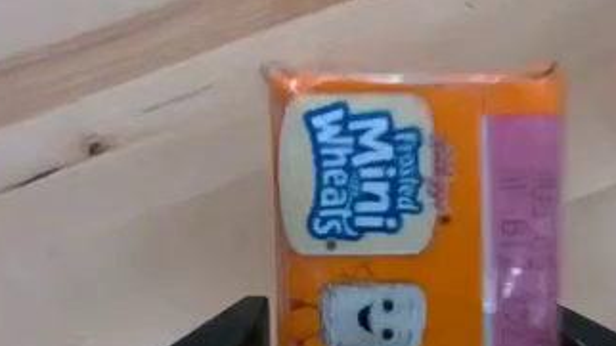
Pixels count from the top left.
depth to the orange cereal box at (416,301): 83 millimeters.
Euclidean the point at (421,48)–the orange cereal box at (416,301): 141 millimeters.
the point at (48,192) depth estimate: 215 millimeters.
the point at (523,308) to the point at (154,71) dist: 164 millimeters.
